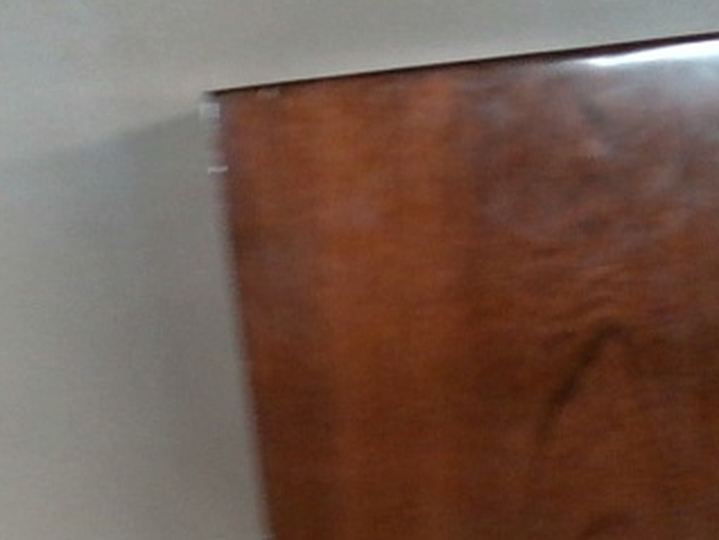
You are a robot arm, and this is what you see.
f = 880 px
Query: I want to know how far the spot at pixel x=360, y=263 is from the camera. Tell me briefly.
Result: It's 0.366 m away.
Query: Tell me how far into the scene the spot at pixel x=650, y=224 sits, measured from the camera. Tell me briefly.
Result: Roughly 0.372 m.
Query: Which of the spot at pixel x=118, y=152 and the spot at pixel x=399, y=251 is at the greater distance from the camera? Tell me briefly.
Result: The spot at pixel x=118, y=152 is the farther one.
Query: How far does the camera sit from the spot at pixel x=408, y=229? Tell me briefly.
Result: Around 0.365 m.
Query: What is the depth value of the spot at pixel x=319, y=425? Tell me briefly.
Result: Approximately 0.376 m.
